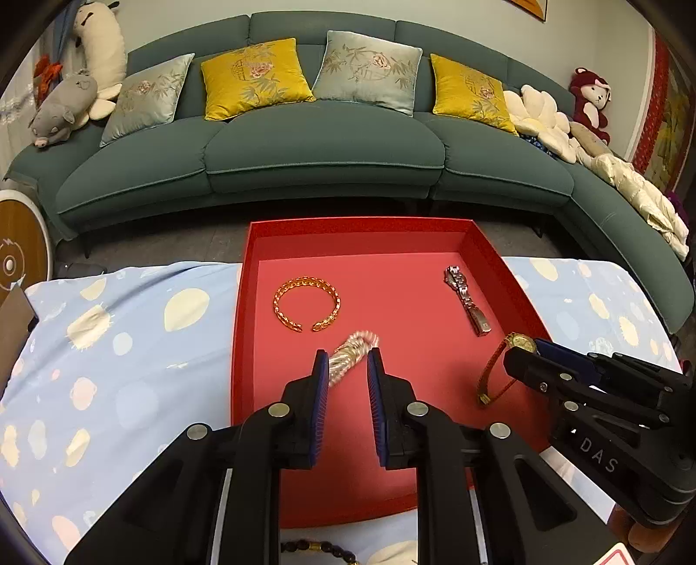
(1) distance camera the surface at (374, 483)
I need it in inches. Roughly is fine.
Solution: 6 inches
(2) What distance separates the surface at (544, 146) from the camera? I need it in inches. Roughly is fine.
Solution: 34 inches
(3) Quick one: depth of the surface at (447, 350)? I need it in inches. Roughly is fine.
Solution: 9 inches
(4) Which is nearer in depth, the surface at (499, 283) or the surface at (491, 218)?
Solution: the surface at (499, 283)
